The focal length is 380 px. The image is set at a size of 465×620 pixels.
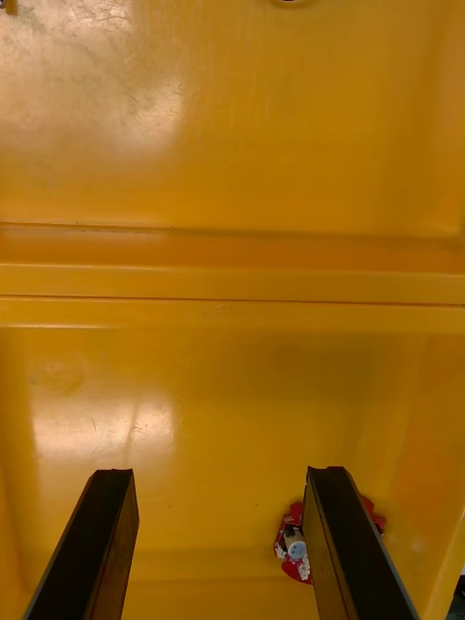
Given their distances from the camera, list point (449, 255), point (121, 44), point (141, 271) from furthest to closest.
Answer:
point (449, 255), point (121, 44), point (141, 271)

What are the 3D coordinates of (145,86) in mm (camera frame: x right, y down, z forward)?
(-40, -111, 196)

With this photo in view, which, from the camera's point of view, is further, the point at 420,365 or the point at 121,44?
the point at 420,365

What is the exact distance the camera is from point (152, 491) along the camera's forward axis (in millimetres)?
290

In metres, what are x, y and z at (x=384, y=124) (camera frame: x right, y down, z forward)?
(0.090, -0.098, 0.211)

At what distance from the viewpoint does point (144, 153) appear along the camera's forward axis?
207mm

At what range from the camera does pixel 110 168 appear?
20.8cm

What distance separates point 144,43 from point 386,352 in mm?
237

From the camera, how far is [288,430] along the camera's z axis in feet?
0.921

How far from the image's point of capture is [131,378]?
255 mm

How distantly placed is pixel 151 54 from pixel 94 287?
0.404ft

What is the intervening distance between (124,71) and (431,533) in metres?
0.351

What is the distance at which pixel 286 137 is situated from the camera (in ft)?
0.687

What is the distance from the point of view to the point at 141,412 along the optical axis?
26.5cm

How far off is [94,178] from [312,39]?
0.446 ft

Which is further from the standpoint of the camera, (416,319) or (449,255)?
(449,255)

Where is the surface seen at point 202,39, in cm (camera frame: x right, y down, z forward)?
(-1.0, -13.2, 19.0)

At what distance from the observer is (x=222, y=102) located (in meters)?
0.201

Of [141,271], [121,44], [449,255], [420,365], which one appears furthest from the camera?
[420,365]

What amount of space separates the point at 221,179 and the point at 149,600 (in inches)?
13.67

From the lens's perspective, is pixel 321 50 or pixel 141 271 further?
pixel 321 50

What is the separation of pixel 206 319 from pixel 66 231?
4.06 inches

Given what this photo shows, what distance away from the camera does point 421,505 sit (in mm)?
274
